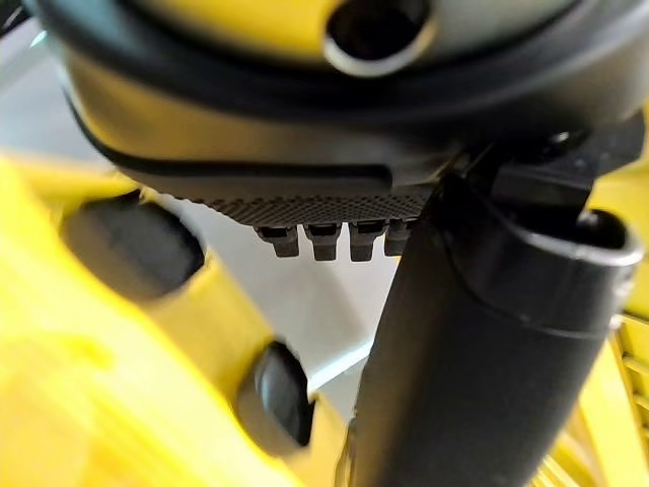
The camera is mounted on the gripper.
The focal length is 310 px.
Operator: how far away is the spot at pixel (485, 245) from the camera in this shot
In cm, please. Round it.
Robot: About 6 cm.
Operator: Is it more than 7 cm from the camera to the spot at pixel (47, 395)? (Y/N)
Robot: Y.
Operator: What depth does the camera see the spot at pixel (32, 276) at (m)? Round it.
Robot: About 0.16 m.
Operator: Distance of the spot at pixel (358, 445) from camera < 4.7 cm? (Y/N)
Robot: N.
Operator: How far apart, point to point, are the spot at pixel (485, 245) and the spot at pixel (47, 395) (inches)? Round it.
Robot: About 9 in.
